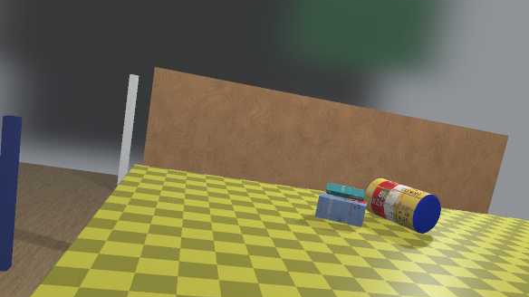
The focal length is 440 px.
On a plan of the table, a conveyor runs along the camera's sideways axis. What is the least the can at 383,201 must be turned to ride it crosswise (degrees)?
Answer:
32
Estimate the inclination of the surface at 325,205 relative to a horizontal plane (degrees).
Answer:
90
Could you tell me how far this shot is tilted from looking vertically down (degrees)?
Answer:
84
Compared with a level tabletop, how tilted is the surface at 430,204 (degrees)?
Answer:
89
